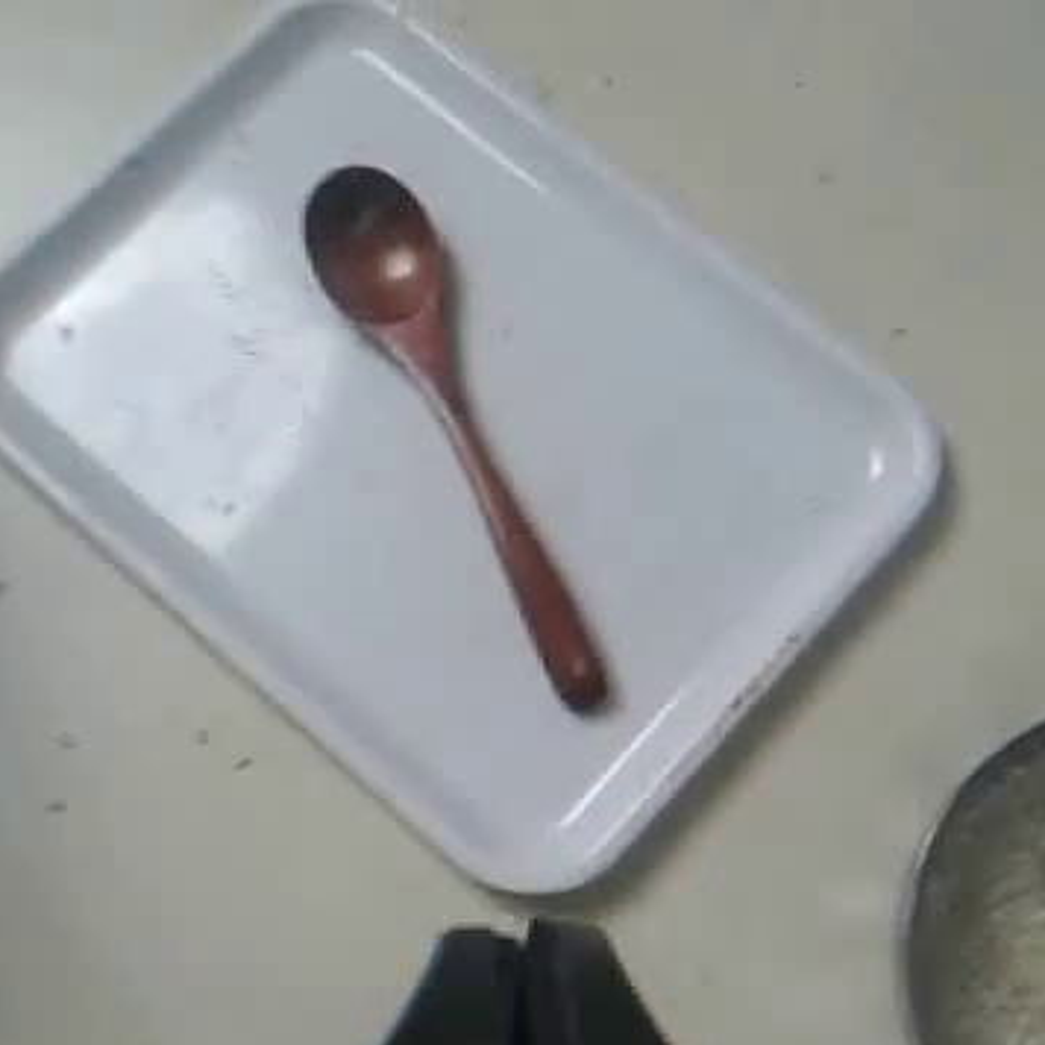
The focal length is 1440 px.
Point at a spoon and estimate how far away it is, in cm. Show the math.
Location: (371, 236)
Opposite edges: (336, 171), (601, 702)
Apparent size = √((601 − 336)² + (702 − 171)²) = 593 px
Real size ≈ 18.6 cm
Distance from the camera = focal length × real size ÷ apparent size = 1440 × 18.6 ÷ 593 = 45.2 cm
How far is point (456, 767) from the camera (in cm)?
41.3
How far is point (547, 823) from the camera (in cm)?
40.7
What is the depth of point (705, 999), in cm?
39.3
